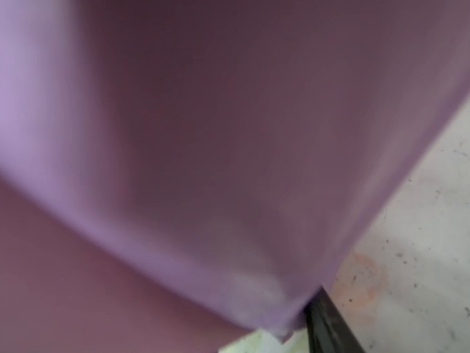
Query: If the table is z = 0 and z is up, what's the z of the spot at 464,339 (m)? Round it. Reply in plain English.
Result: It's 0.00 meters up.
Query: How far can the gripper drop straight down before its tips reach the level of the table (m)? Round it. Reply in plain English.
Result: I'd estimate 0.08 meters.
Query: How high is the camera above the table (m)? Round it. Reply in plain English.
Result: It's 0.18 meters up.
